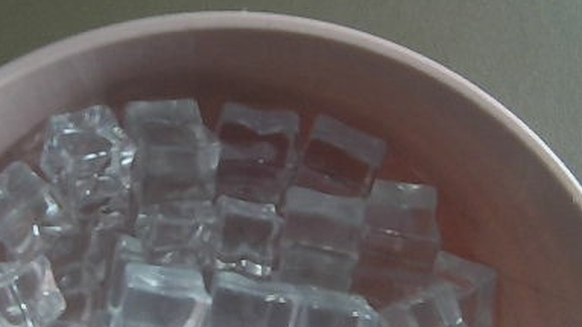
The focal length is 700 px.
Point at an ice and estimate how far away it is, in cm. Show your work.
Position in the image: (341, 161)
Edge pixels: (304, 147), (374, 174)
Apparent size = sqrt((374 - 304)**2 + (174 - 147)**2) = 75 px
Actual size ~ 2.2 cm
Depth = focal length * actual size / apparent size = 700 * 2.2 / 75 = 20.5 cm
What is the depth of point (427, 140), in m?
0.189
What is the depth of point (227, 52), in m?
0.165
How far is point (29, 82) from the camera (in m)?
0.151
